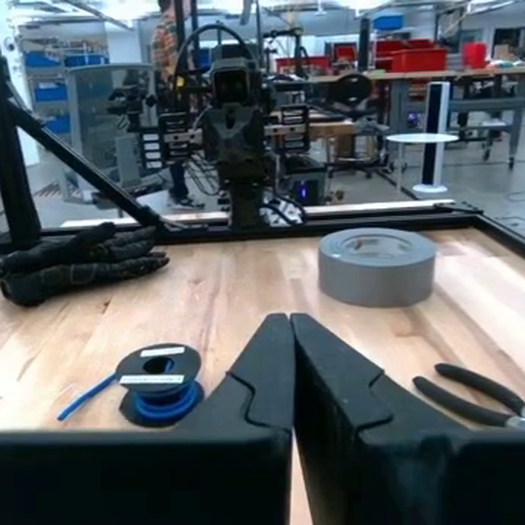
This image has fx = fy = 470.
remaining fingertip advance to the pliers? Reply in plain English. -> The approach-axis offset between the TCP and the pliers is 19.0 cm.
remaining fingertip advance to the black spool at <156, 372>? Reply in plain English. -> The approach-axis offset between the TCP and the black spool at <156, 372> is 23.2 cm.
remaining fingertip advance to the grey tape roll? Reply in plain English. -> The approach-axis offset between the TCP and the grey tape roll is 38.8 cm.
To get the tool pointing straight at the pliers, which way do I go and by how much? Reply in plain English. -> The horizontal and vertical correction to target the pliers is 15.4 cm right and 16.8 cm down.
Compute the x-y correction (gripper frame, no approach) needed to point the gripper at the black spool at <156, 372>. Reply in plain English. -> The alignment correction needed for the black spool at <156, 372> in gripper coordinates is 8.2 cm left and 16.4 cm down.
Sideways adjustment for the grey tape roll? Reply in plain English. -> The left-right offset of the grey tape roll with respect to the end effector is 13.0 cm right.
